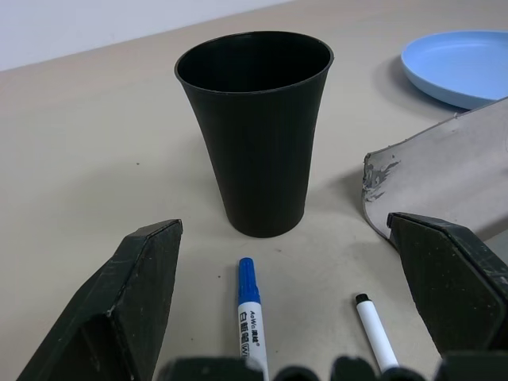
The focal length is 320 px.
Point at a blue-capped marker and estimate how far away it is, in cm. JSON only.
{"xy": [252, 347], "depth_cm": 14.6}
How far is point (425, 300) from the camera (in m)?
0.085
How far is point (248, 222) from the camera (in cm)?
19.9
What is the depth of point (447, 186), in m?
0.218
